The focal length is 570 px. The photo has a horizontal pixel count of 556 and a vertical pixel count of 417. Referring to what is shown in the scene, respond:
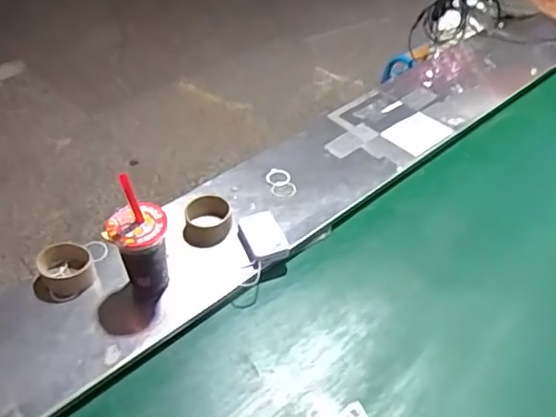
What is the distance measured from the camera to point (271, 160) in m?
1.133

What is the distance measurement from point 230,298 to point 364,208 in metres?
0.327

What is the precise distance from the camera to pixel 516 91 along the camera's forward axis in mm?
1391

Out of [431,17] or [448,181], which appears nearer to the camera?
[448,181]

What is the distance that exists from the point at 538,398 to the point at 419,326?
0.636ft

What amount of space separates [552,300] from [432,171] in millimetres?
361

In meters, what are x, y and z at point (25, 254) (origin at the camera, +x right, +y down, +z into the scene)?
(-0.850, 0.154, 1.905)

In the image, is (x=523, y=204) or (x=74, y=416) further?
(x=523, y=204)

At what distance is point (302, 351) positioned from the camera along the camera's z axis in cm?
87.0

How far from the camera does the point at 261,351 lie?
34.10 inches

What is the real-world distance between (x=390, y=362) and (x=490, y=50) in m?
1.008

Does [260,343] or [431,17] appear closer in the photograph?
[260,343]

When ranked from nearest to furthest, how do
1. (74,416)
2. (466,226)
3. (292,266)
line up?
1. (74,416)
2. (292,266)
3. (466,226)

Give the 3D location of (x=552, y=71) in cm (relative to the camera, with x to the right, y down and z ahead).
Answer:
(71.2, -35.5, 146.8)

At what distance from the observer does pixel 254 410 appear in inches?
31.63

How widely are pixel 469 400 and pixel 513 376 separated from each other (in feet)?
0.272

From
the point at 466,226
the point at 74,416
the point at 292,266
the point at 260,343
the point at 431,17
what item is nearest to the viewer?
the point at 74,416

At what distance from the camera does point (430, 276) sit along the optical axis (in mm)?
990

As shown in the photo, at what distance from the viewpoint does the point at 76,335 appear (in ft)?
2.816

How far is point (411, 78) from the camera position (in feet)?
4.513

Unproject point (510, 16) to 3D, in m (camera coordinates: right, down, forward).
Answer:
(0.687, -0.569, 1.676)

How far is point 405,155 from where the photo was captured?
1.191m

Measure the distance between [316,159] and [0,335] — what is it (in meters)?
0.648
